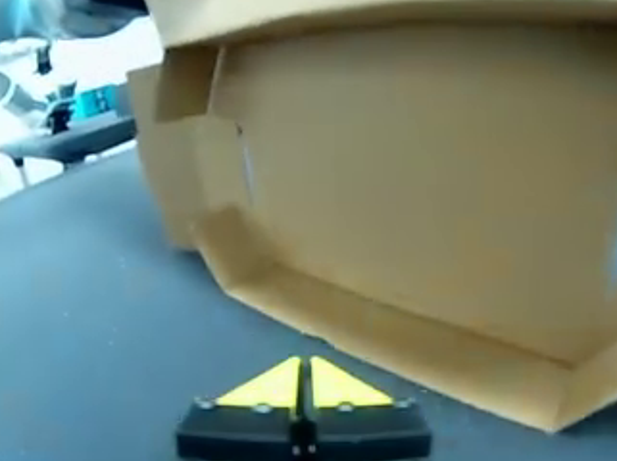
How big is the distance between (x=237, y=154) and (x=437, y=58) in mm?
137

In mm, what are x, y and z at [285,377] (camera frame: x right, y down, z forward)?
(-6, 40, 105)

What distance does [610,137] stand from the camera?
102 millimetres

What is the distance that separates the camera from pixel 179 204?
27.1 centimetres

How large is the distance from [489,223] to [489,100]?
4.8 cm

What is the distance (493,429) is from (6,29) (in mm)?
478

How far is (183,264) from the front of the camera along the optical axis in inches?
10.76

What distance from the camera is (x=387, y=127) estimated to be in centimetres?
16.3

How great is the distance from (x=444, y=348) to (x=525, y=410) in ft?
0.162

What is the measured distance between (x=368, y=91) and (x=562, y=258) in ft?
0.344

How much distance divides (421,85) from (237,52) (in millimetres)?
112

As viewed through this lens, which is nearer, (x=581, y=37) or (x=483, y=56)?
(x=581, y=37)

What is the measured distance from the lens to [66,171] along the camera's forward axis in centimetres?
62.6

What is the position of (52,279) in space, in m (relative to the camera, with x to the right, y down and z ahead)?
(-0.203, 0.042, 0.272)

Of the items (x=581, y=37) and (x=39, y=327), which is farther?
(x=39, y=327)

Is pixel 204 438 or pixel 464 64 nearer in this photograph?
pixel 204 438

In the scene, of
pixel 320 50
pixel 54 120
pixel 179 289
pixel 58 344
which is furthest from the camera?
pixel 54 120

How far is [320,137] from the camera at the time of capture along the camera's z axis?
192 millimetres

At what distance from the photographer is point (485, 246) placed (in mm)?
152

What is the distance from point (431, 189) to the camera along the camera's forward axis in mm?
160

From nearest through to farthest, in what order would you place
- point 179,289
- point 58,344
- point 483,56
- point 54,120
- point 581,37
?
point 581,37, point 483,56, point 58,344, point 179,289, point 54,120

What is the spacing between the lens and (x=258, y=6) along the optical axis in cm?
12.9

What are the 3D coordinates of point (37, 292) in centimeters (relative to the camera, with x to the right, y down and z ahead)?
(-20.6, 5.1, 25.4)
